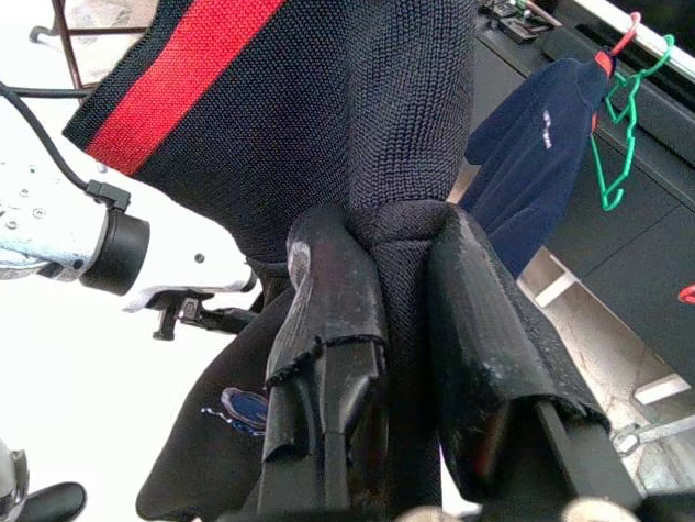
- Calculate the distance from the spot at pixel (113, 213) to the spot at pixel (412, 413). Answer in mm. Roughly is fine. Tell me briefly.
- About 230 mm, straight-line.
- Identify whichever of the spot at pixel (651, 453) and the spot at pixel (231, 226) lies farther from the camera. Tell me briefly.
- The spot at pixel (651, 453) lies farther out.
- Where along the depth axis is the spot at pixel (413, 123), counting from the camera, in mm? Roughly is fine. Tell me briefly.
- Estimated at 84 mm.
